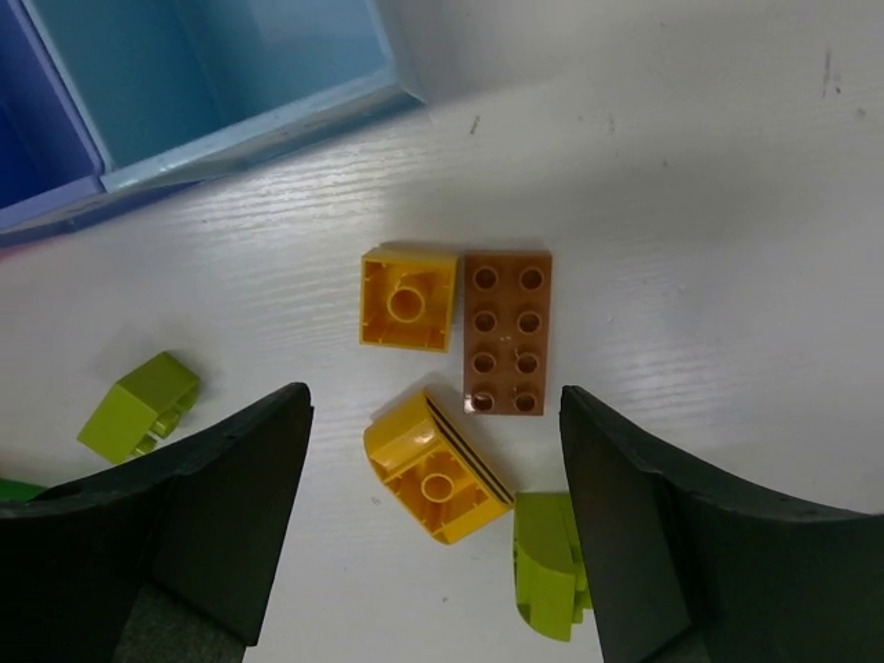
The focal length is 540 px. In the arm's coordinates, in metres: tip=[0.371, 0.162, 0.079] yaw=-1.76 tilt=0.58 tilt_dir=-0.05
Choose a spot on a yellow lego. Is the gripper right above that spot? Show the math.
Yellow lego: at (421, 459)
Where the gripper would land: (449, 346)
Gap right in the image ≈ -0.011 m
Gap up in the image ≈ -0.046 m
Image right, in the arm's axes = (cos(yaw), sin(yaw)) = (cos(-1.76), sin(-1.76)) = (-0.188, -0.982)
Image up, in the arm's axes = (-sin(yaw), cos(yaw)) = (0.982, -0.188)
Move = gap right · image right + gap up · image up = -0.011 · (-0.188, -0.982) + (-0.046) · (0.982, -0.188) = (-0.043, 0.019) m
Target = tip + move = (0.371, 0.162) + (-0.043, 0.019) = (0.328, 0.181) m
Length of the move = √((-0.043)² + 0.019²) = 0.047 m
Lined up (within 0.02 m)? 0.047 ≥ 0.02, so no
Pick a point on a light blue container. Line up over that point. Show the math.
Light blue container: at (191, 90)
Where the gripper would land: (449, 346)
Gap right in the image ≈ -0.083 m
Gap up in the image ≈ 0.084 m
Image right, in the arm's axes = (cos(yaw), sin(yaw)) = (cos(-1.76), sin(-1.76)) = (-0.188, -0.982)
Image up, in the arm's axes = (-sin(yaw), cos(yaw)) = (0.982, -0.188)
Move = gap right · image right + gap up · image up = -0.083 · (-0.188, -0.982) + 0.084 · (0.982, -0.188) = (0.098, 0.066) m
Target = tip + move = (0.371, 0.162) + (0.098, 0.066) = (0.469, 0.228) m
Length of the move = √(0.098² + 0.066²) = 0.118 m
Already lined up (within 0.02 m)? 0.118 ≥ 0.02, so no
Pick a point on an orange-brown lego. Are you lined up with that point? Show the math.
Orange-brown lego: at (507, 283)
Where the gripper would land: (449, 346)
Gap right in the image ≈ 0.020 m
Gap up in the image ≈ 0.020 m
Image right, in the arm's axes = (cos(yaw), sin(yaw)) = (cos(-1.76), sin(-1.76)) = (-0.188, -0.982)
Image up, in the arm's axes = (-sin(yaw), cos(yaw)) = (0.982, -0.188)
Move = gap right · image right + gap up · image up = 0.020 · (-0.188, -0.982) + 0.020 · (0.982, -0.188) = (0.016, -0.023) m
Target = tip + move = (0.371, 0.162) + (0.016, -0.023) = (0.387, 0.139) m
Length of the move = √(0.016² + (-0.023)²) = 0.028 m
Lined up (within 0.02 m)? 0.028 ≥ 0.02, so no
